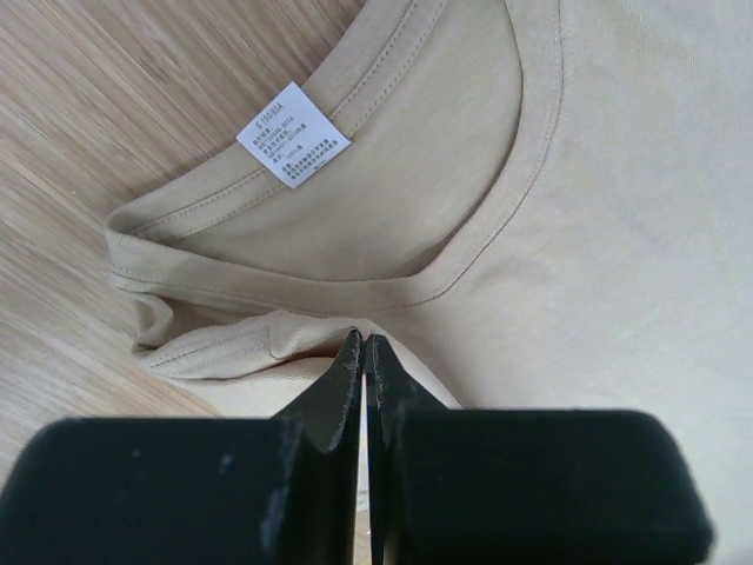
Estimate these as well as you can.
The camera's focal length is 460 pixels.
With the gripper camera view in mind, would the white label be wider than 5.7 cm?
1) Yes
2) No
2

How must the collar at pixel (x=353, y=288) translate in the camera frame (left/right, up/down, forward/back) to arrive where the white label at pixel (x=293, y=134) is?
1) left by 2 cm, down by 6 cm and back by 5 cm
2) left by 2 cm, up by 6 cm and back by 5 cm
2

